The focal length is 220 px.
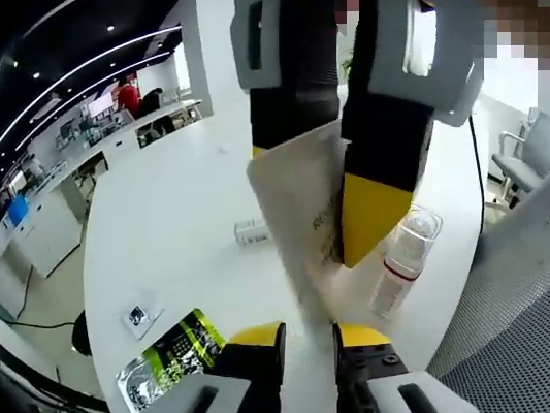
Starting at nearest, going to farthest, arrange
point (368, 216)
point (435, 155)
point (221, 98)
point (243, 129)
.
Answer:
point (368, 216)
point (435, 155)
point (243, 129)
point (221, 98)

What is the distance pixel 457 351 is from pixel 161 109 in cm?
336.5

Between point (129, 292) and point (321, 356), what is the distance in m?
0.273

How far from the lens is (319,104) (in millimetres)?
69

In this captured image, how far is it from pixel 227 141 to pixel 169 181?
0.724ft

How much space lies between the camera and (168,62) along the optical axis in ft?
12.583

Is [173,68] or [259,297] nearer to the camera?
[259,297]

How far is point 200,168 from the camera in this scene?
511 millimetres

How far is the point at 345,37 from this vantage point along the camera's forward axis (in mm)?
1866

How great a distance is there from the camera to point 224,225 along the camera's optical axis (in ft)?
1.074

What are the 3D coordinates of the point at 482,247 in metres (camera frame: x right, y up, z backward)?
(0.286, -0.051, -0.196)

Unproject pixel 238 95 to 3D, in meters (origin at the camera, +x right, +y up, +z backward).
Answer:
(-0.524, 1.490, -2.648)

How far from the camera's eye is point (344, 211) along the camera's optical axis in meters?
0.068

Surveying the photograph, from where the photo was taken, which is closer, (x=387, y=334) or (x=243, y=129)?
(x=387, y=334)

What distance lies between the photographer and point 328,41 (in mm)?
59

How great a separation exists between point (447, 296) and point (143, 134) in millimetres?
3910

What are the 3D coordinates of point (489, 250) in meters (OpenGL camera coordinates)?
(0.285, -0.053, -0.181)

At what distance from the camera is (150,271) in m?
0.278

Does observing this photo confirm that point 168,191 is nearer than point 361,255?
No

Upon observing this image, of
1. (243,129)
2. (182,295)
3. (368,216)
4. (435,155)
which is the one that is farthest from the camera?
(243,129)

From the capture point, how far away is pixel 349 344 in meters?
0.075

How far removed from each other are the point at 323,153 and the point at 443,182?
401 mm

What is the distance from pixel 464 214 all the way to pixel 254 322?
34.7 centimetres
